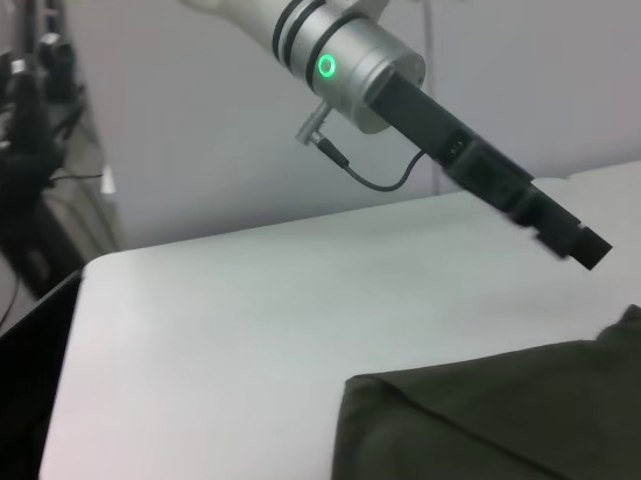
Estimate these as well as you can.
Can you tell if pixel (x=199, y=426) is more than 200 mm away from the camera? True or false?
=> True
Say which is nearer to the lens: pixel (x=272, y=318) or pixel (x=254, y=403).
=> Pixel (x=254, y=403)
For this image, determine the depth of pixel (x=347, y=367).
=> 571 mm
What's the distance from my viewpoint to pixel (x=83, y=317)?
=> 705 mm
is pixel (x=233, y=352) further away than 880 mm from cam
True or false?
=> False
What depth would a depth sensor at the camera report for pixel (x=263, y=259)?
=> 784 mm
need distance pixel (x=199, y=426) to pixel (x=347, y=367)
=> 126 mm
